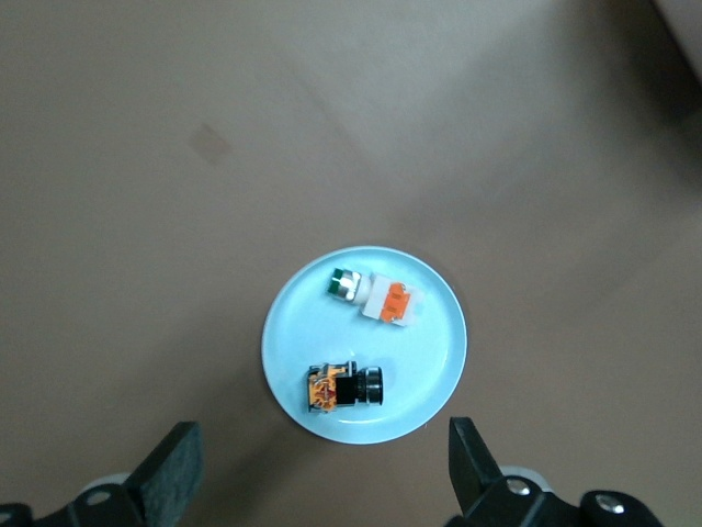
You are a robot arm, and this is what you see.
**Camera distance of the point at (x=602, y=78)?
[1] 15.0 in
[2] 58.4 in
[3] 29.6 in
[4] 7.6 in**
[1]

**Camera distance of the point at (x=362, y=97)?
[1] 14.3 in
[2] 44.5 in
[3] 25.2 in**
[1]

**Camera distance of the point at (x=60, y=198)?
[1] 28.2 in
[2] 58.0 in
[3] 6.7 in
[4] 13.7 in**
[4]

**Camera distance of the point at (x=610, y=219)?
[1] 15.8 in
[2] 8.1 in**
[1]

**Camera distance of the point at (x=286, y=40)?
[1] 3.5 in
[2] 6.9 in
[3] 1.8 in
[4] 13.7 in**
[4]

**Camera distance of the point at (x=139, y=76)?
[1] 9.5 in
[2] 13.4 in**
[2]

